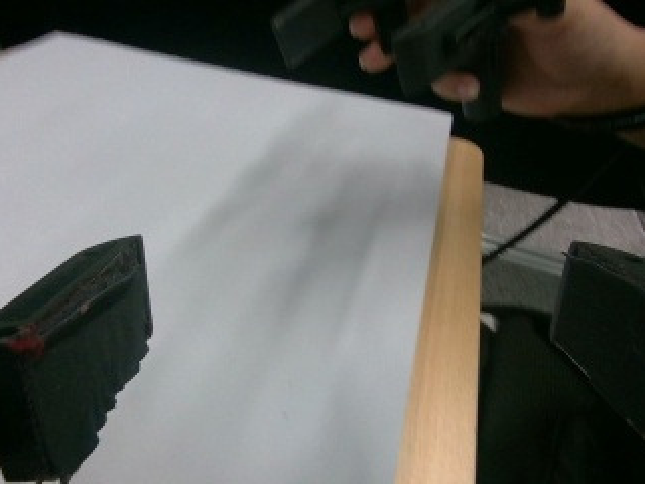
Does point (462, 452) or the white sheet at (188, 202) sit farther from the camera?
white sheet at (188, 202)
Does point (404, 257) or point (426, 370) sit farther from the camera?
point (404, 257)
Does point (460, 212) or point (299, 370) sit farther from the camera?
point (460, 212)
